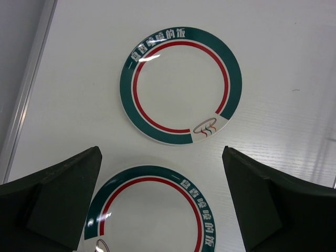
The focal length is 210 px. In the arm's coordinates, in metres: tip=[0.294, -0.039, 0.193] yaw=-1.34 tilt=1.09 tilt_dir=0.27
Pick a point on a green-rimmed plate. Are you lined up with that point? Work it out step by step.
Green-rimmed plate: at (152, 215)
Where the gripper would land if it went straight down: (174, 162)
Error right in the image ≈ -0.035 m
Error up in the image ≈ -0.081 m
Image right, in the arm's axes = (cos(yaw), sin(yaw)) = (cos(-1.34), sin(-1.34)) = (0.229, -0.973)
Image up, in the arm's axes = (-sin(yaw), cos(yaw)) = (0.973, 0.229)
Move = error right × image right + error up × image up = -0.035 × (0.229, -0.973) + (-0.081) × (0.973, 0.229) = (-0.087, 0.016) m
Target = tip + move = (0.294, -0.039) + (-0.087, 0.016) = (0.207, -0.023) m
Distance to move = √((-0.087)² + 0.016²) = 0.088 m
Lined up (within 0.02 m)? 0.088 ≥ 0.02, so no
